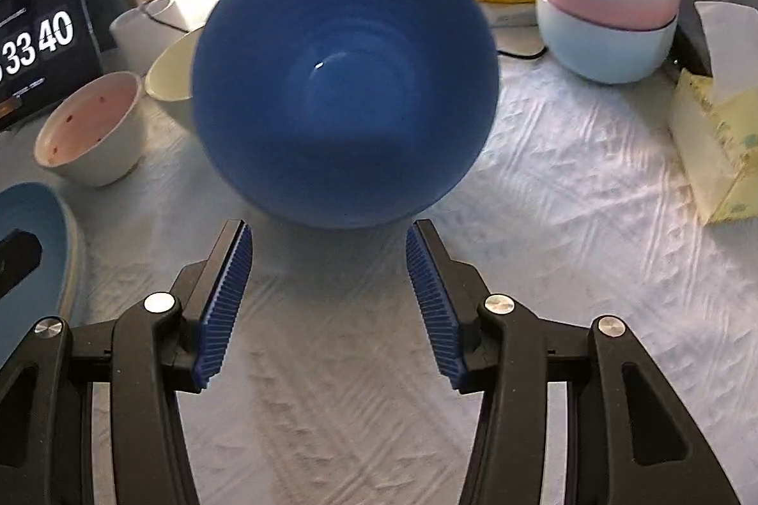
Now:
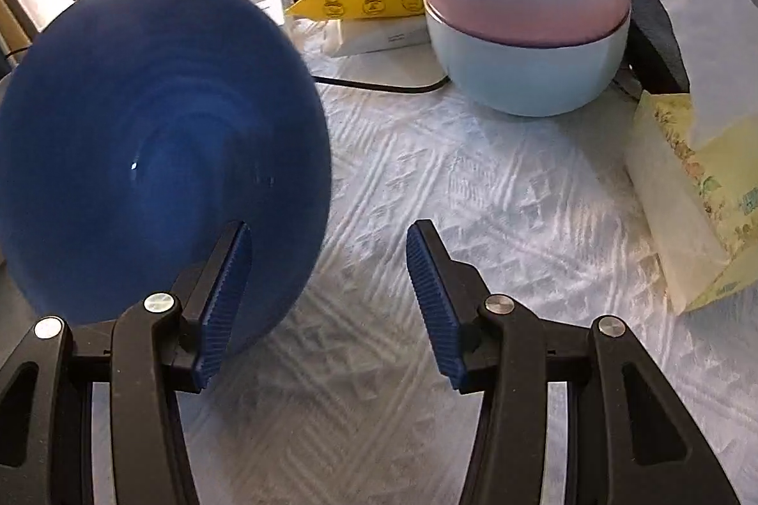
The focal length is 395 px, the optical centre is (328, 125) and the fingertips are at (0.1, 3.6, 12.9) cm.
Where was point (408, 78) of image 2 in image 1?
[513, 49]
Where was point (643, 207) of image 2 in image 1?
[680, 154]
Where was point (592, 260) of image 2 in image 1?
[646, 181]
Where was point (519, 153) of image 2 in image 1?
[595, 108]
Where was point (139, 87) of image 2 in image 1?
[315, 23]
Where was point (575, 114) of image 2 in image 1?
[635, 86]
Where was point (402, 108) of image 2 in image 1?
[511, 69]
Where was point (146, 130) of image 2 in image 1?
[315, 58]
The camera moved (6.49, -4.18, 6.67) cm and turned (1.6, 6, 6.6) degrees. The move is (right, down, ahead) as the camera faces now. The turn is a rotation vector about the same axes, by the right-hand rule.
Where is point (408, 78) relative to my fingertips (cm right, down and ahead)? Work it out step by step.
Match in image 1: (513, 49)
Lens distortion: too large to triangulate
Estimated depth ~ 26.6 cm
Right of the camera = (x - centre x) * depth / focal length = (408 - 328) * 26.6 / 395 = 5.4 cm
Down from the camera = (y - centre y) * depth / focal length = (78 - 125) * 26.6 / 395 = -3.2 cm
Offset = (right, down, depth) - fingertips = (5.4, -3.2, 26.6) - (0.1, 3.6, 12.9) = (5.3, -6.8, 13.7) cm
If I closed now, would that point be between the fingertips? no
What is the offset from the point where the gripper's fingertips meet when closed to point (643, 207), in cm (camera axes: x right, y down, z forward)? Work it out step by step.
Match in image 1: (680, 154)
Lens distortion: too large to triangulate
Estimated depth ~ 14.4 cm
Right of the camera ~ 15.4 cm
Down from the camera ~ 4.1 cm
Offset = (right, down, depth) - fingertips = (15.4, 4.1, 14.4) - (0.1, 3.6, 12.9) = (15.3, 0.5, 1.5) cm
If I closed now, would that point be between the fingertips? no
